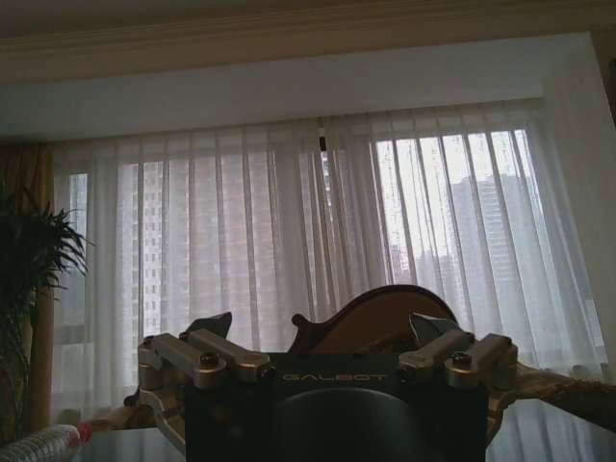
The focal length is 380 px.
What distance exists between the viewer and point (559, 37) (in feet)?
6.266

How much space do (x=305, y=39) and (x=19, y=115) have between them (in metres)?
1.738

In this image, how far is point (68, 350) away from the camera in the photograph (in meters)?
2.526

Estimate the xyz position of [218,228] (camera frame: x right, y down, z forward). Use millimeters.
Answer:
(-600, -38, 2637)

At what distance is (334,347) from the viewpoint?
6.035 ft

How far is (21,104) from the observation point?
209.5cm

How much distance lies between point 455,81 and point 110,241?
252.5 centimetres

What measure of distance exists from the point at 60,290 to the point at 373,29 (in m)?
2.605

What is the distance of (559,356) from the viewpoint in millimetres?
2427

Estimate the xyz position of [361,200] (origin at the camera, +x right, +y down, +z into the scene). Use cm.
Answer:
(40.9, -23.7, 267.9)

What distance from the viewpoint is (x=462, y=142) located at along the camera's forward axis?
107.90 inches

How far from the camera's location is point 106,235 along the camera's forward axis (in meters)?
2.665

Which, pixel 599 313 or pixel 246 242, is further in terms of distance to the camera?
pixel 246 242

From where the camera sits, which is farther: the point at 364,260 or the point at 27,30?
the point at 364,260

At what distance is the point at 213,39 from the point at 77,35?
0.689 metres

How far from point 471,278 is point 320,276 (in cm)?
101.4

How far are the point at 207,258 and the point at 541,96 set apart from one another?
2.532 meters

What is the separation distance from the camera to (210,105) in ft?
7.608

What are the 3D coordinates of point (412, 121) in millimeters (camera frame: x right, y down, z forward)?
(805, -834, 2787)

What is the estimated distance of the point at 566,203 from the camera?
2615 millimetres

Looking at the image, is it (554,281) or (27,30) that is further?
(554,281)
